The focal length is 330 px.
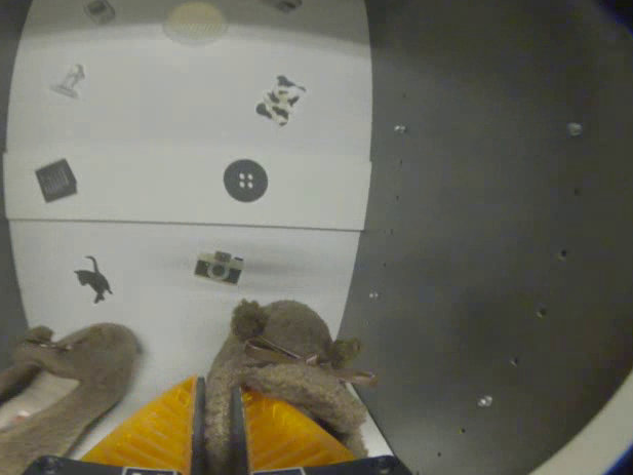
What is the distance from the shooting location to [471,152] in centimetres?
17.5

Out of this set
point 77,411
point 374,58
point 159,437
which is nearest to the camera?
point 159,437

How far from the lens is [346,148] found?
0.926 feet

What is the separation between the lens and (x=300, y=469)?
6.2cm

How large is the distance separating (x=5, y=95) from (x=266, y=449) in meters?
0.35

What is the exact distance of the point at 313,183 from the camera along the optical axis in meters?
0.28

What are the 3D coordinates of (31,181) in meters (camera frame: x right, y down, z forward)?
(-0.239, -0.062, 0.202)

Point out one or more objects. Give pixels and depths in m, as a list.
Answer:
- back wall (186,122): 0.236 m

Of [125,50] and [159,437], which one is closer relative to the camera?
[159,437]

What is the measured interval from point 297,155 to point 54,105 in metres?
0.22

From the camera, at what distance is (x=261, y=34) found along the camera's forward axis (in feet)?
0.77

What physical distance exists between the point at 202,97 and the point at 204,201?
10.0cm

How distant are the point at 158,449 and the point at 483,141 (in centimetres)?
21.6

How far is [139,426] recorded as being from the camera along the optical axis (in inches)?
3.16

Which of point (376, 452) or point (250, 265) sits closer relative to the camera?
point (376, 452)

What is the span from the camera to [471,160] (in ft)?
0.58

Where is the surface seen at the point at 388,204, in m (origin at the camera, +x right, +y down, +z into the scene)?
(0.061, -0.031, 0.269)

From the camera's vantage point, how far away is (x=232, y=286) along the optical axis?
283mm
